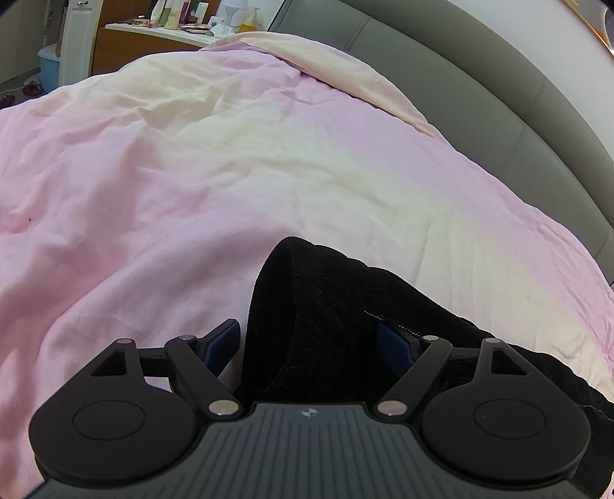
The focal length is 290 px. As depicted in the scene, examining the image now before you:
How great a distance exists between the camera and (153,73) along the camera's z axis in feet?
0.813

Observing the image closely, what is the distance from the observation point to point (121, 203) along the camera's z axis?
150mm

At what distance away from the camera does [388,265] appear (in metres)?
0.239

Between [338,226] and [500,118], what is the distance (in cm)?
84.3

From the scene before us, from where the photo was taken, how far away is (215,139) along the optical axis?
25.9 centimetres

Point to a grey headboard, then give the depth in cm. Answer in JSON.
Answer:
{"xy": [499, 114], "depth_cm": 69.2}

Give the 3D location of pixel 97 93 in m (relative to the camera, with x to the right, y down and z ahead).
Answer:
(-0.209, -0.153, 0.189)

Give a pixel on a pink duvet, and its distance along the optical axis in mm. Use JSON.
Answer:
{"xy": [191, 184], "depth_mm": 198}

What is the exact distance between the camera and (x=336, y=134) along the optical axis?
1.244 ft

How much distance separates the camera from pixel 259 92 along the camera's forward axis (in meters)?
0.370

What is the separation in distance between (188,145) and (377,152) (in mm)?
270

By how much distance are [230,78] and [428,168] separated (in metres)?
0.346

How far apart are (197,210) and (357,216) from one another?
14.7cm

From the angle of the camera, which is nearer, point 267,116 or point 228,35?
point 267,116

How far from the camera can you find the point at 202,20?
35.19 inches

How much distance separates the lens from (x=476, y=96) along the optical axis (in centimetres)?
69.3

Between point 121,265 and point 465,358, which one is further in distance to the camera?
point 121,265

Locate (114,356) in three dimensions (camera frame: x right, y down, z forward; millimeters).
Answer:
(-65, 36, 73)

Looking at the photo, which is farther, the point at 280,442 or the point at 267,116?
the point at 267,116
